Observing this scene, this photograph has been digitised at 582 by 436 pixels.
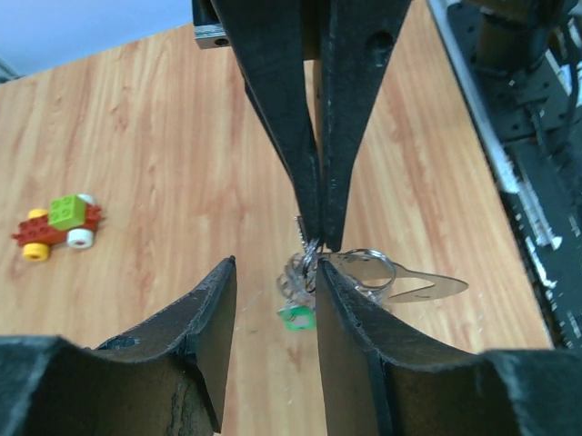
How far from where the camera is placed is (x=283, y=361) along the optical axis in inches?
13.77

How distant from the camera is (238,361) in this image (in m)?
0.360

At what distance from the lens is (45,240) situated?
46.0cm

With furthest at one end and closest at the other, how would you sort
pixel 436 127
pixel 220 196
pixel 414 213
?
pixel 220 196
pixel 436 127
pixel 414 213

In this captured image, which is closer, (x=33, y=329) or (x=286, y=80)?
(x=286, y=80)

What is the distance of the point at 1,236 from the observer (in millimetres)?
512

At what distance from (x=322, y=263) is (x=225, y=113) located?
401 millimetres

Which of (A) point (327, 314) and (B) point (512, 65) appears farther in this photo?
(B) point (512, 65)

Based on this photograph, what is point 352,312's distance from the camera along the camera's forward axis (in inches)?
3.73

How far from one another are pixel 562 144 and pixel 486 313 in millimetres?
174

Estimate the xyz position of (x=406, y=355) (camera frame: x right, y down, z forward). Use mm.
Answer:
(20, 24, 69)

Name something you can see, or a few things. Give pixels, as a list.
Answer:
- green tag (297, 316)
- keyring (386, 267)

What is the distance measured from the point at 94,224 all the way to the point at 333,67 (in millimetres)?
435

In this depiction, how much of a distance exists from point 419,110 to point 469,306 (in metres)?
0.212

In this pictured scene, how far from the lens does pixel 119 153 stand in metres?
0.519

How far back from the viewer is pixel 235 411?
0.342 meters

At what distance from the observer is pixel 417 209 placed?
378mm

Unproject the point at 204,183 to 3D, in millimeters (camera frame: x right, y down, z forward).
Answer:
(-102, -41, 460)
